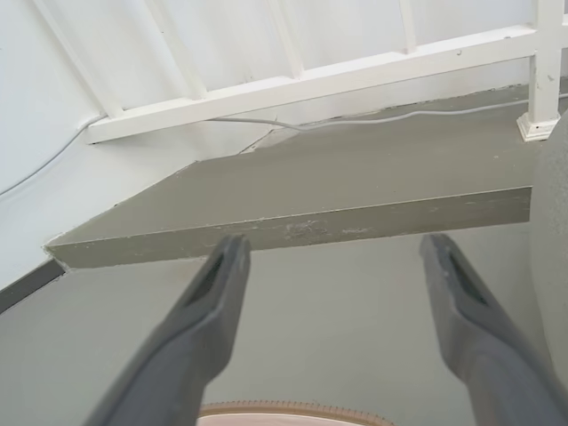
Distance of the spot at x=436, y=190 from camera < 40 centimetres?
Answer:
No
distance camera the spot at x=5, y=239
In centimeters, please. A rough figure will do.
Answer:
89 centimetres
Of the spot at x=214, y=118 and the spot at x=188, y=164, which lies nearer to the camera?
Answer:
The spot at x=214, y=118
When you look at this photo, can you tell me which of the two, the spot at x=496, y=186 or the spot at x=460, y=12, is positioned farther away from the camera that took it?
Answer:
The spot at x=460, y=12
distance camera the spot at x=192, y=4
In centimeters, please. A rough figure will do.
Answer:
90 centimetres
